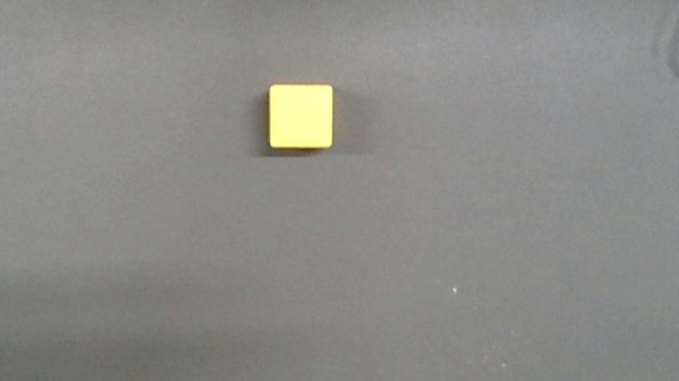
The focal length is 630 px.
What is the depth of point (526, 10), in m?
0.54
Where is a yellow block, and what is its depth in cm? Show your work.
Location: (300, 108)
Edge pixels: (301, 85), (301, 148)
Apparent size = 148 - 85 = 63 px
Real size ≈ 5.1 cm
Distance = focal length × real size / apparent size = 630 × 5.1 / 63 = 51.0 cm
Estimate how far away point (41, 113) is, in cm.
56.6
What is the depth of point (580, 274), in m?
0.57
